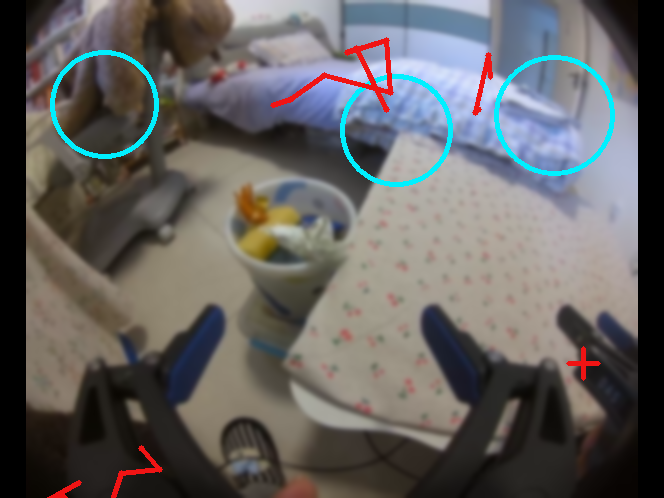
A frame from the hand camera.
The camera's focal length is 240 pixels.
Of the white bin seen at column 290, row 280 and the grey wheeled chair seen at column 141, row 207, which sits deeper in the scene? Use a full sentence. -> Of the white bin seen at column 290, row 280 and the grey wheeled chair seen at column 141, row 207, the one with the larger depth is the grey wheeled chair.
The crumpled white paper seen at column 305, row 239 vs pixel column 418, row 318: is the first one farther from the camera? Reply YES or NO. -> YES
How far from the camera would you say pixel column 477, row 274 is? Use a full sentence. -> Along the camera's viewing axis, pixel column 477, row 274 is 10 inches out.
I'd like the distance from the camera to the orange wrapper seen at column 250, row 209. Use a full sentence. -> The camera's distance to the orange wrapper seen at column 250, row 209 comes out to 13 inches.
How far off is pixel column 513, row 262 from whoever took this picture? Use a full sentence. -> The camera depth at pixel column 513, row 262 is 10 inches.
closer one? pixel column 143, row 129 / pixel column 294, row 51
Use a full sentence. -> Comparing how far pixel column 143, row 129 and pixel column 294, row 51 are from the camera, the nearer is pixel column 143, row 129.
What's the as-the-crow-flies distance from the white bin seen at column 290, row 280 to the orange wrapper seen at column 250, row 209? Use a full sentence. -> The straight-line distance between the white bin seen at column 290, row 280 and the orange wrapper seen at column 250, row 209 is 5 inches.
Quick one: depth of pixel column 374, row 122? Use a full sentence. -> In camera coordinates, pixel column 374, row 122 has a depth of 22 inches.
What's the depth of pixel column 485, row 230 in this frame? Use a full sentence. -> The z-distance from the camera to pixel column 485, row 230 is 12 inches.
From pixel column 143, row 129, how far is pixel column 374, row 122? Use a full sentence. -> Pixel column 374, row 122 lies at a distance from pixel column 143, row 129 of about 32 inches.
